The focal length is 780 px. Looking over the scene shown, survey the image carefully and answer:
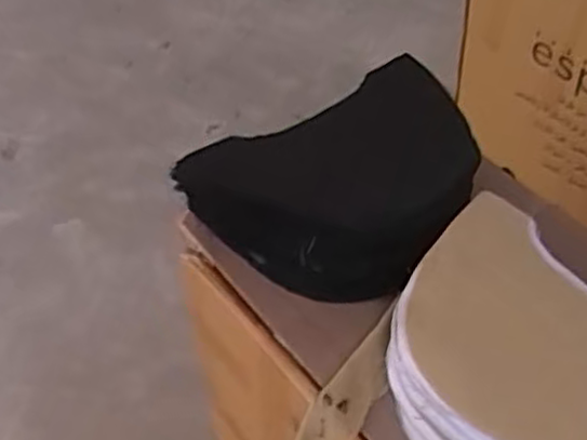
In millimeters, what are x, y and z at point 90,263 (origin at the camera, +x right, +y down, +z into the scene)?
(-420, 91, 1689)

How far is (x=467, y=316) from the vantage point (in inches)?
26.02

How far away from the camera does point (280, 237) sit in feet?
2.645

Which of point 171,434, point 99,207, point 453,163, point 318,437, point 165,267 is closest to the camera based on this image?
point 318,437

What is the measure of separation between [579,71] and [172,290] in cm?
87.8

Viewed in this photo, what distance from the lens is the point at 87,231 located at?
174.9cm

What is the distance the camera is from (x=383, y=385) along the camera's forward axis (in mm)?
715

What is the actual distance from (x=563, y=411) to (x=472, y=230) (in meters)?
0.188

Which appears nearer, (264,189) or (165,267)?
(264,189)

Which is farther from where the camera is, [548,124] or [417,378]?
[548,124]

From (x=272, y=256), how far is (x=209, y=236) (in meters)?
0.089

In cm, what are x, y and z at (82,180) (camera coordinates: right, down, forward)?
(-48.4, -9.2, 188.2)

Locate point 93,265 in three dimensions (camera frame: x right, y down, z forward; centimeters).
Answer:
(-41.2, 9.5, 168.5)

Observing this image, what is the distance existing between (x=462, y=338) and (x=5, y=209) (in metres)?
1.477

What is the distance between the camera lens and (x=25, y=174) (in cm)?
193.5

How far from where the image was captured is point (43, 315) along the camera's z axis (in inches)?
64.97

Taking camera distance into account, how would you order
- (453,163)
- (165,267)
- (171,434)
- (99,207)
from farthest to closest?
(99,207)
(165,267)
(171,434)
(453,163)

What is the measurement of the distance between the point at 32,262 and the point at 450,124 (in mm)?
1185

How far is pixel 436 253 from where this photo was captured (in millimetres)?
693

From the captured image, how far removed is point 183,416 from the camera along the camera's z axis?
4.671 ft

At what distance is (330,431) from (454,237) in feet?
0.699

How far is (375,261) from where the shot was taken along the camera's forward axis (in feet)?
2.525
